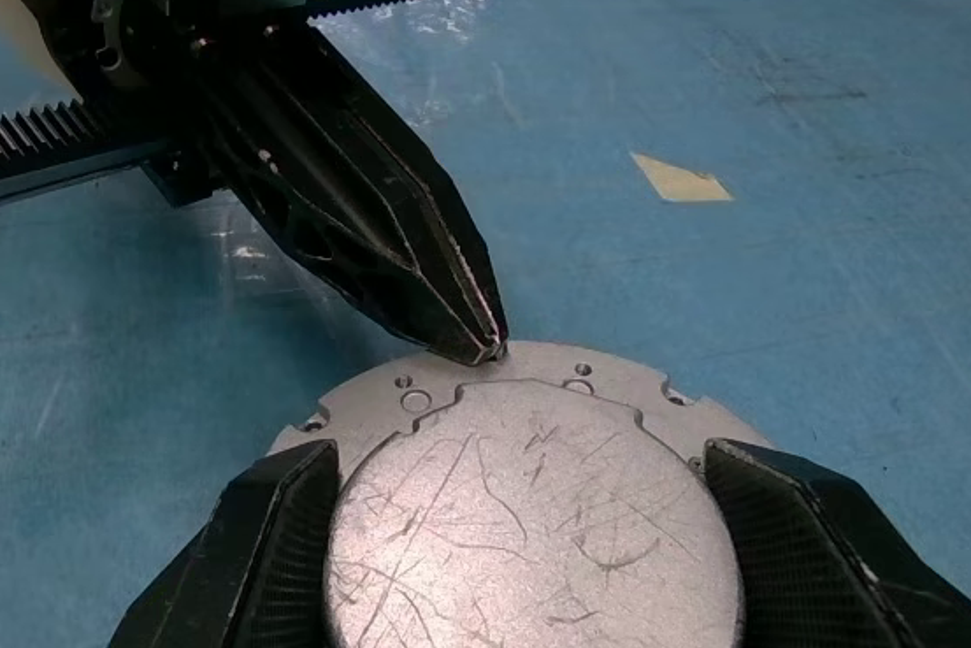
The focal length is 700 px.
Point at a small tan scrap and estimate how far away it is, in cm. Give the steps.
Location: (676, 178)
Endpoints: (643, 173), (728, 200)
Apparent size = sqrt((728 - 643)^2 + (200 - 173)^2) = 89 px
Physical size ≈ 3.0 cm
Depth = focal length * physical size / apparent size = 700 * 3.0 / 89 = 23.6 cm
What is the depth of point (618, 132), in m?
0.255
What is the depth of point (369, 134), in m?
0.122
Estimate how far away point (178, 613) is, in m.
0.064
